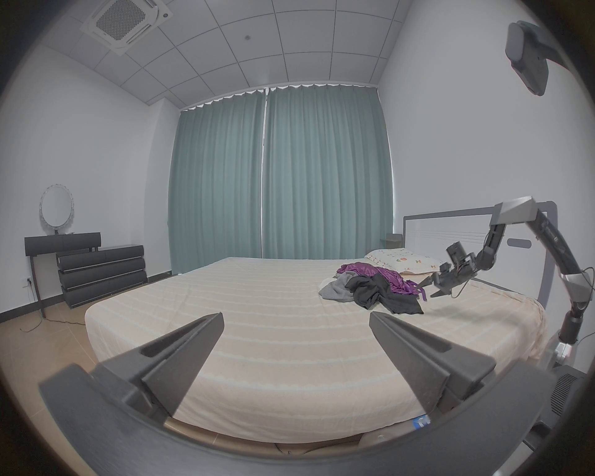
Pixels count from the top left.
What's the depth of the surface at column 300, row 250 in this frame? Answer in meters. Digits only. 2.00
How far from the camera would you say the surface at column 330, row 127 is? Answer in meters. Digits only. 1.85
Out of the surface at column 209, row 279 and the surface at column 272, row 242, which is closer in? surface at column 209, row 279
